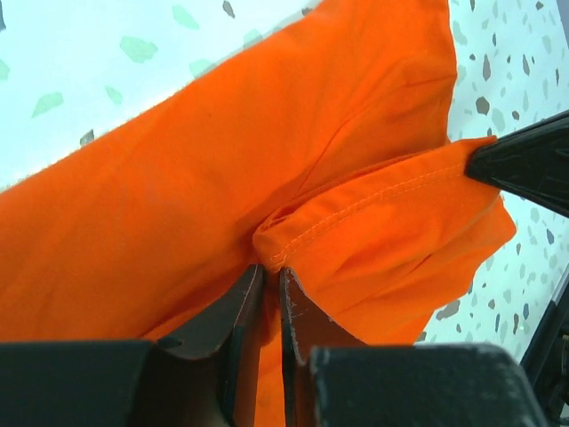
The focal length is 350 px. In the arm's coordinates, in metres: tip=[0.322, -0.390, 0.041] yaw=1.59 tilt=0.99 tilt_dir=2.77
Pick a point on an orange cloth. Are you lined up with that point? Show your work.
Orange cloth: at (305, 157)
Where the gripper would land if lowered straight down: (271, 273)
Gap right in the picture ≈ 0.024 m
Gap up in the picture ≈ 0.055 m
Picture right, in the arm's axes = (cos(yaw), sin(yaw)) = (cos(1.59), sin(1.59)) = (-0.019, 1.000)
Picture up, in the arm's axes = (-sin(yaw), cos(yaw)) = (-1.000, -0.019)
Move = gap right × picture right + gap up × picture up = 0.024 × (-0.019, 1.000) + 0.055 × (-1.000, -0.019) = (-0.055, 0.023) m
Target = tip + move = (0.322, -0.390) + (-0.055, 0.023) = (0.267, -0.367) m
Distance to move = √((-0.055)² + 0.023²) = 0.060 m
Lined up (within 0.02 m)? 0.060 ≥ 0.02, so no
